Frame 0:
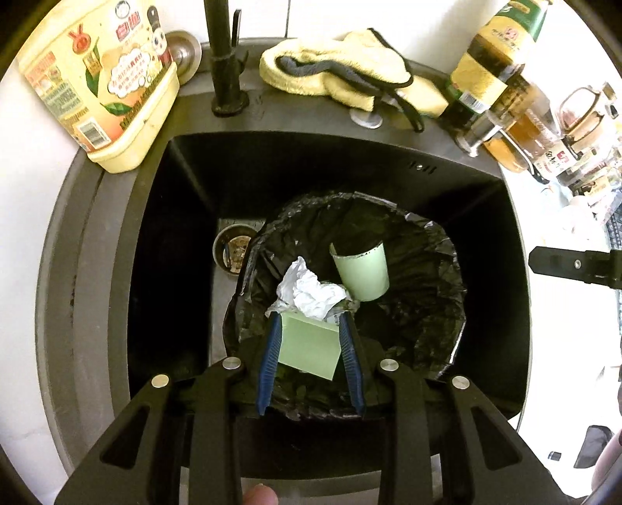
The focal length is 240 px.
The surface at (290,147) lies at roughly 21.8 cm from the camera.
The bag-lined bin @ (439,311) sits 24.6 cm from the camera.
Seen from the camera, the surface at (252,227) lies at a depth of 34.4 cm.
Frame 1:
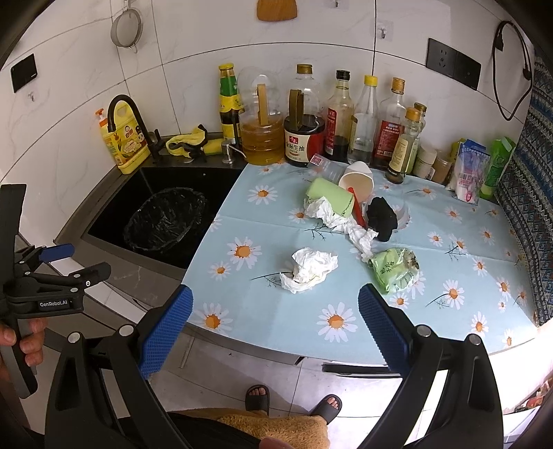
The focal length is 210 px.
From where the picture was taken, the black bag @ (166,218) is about 63.4 cm away.
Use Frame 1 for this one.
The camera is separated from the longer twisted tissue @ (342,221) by 37.5 cm.
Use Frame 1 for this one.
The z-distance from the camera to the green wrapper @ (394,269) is 30.0 cm.
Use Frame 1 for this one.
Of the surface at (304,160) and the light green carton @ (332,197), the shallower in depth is the light green carton @ (332,197).
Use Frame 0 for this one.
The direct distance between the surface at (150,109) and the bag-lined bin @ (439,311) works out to 36.7 cm.
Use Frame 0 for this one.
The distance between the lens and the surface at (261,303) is 26.0 cm.
